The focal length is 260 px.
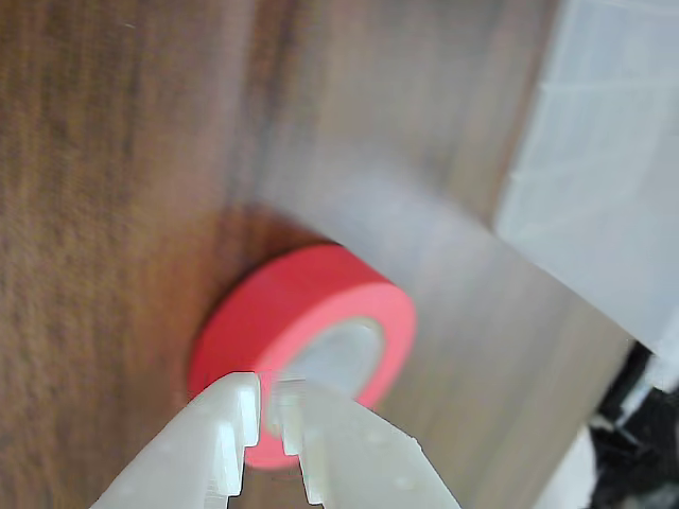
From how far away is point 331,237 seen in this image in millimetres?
148

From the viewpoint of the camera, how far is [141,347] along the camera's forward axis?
4.98 inches

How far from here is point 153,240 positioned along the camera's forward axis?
0.378 feet

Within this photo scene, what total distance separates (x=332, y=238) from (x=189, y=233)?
0.07 metres

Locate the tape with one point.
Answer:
[307, 339]

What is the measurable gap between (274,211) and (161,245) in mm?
52

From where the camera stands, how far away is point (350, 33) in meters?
0.12

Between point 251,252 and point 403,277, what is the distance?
0.10 m

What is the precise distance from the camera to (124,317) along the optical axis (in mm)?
120

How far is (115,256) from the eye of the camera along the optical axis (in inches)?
4.39

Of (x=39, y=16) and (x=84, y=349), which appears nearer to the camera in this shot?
(x=39, y=16)

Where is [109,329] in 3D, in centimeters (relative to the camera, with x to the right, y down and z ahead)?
(-10.1, 3.4, 11.9)

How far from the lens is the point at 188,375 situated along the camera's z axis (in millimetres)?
140

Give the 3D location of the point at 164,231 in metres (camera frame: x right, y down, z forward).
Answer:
(-0.074, -0.010, 0.116)

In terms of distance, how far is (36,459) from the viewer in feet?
0.40

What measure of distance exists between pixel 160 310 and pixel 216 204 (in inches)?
2.28
